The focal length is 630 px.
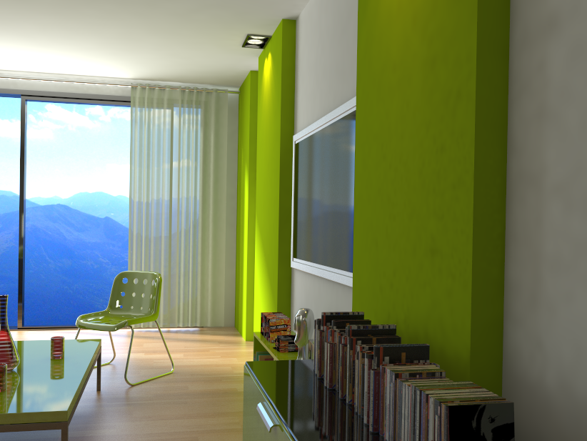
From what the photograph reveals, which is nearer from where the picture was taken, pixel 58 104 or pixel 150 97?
pixel 150 97

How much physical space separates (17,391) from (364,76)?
2.14m

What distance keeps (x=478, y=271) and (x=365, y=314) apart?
944 millimetres

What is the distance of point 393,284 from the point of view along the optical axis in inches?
92.8

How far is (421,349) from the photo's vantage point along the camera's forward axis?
5.77 feet

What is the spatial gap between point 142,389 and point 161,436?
39.1 inches

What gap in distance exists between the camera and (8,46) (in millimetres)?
5542

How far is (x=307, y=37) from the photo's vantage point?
428 cm

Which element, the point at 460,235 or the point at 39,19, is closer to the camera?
the point at 460,235

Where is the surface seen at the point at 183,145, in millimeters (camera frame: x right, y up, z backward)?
(-1182, 803, -6825)

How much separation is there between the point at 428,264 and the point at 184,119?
5164 millimetres

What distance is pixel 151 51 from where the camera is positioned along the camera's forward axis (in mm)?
5599

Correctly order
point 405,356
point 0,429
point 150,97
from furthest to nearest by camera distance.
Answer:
point 150,97 > point 0,429 > point 405,356

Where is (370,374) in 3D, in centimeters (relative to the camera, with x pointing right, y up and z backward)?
(21, -42, -171)

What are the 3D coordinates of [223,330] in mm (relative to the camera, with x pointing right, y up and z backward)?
(-752, -1177, -6767)

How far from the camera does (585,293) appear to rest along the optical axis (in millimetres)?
1453

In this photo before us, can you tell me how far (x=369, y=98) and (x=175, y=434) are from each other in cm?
206

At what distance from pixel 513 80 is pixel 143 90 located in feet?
18.1

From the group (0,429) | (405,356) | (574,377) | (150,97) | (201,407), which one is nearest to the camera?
(574,377)

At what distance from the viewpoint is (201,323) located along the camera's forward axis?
6823 mm

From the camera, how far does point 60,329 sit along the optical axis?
21.8 feet

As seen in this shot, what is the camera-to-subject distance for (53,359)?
3624 millimetres

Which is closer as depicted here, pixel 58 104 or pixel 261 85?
pixel 261 85
